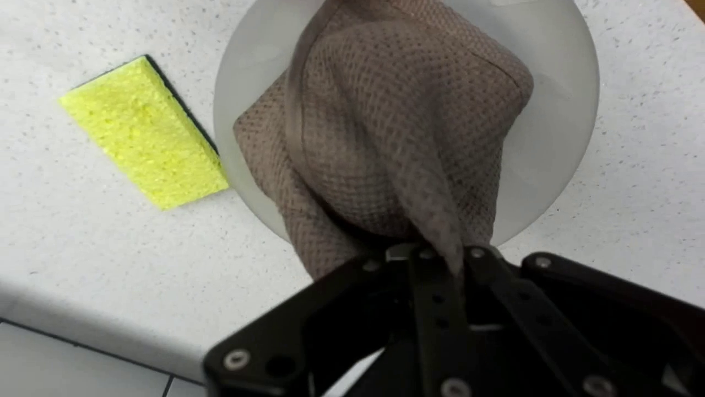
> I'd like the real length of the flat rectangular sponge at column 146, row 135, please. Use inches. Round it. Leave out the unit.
4
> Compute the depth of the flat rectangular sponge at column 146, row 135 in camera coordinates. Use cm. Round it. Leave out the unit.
30
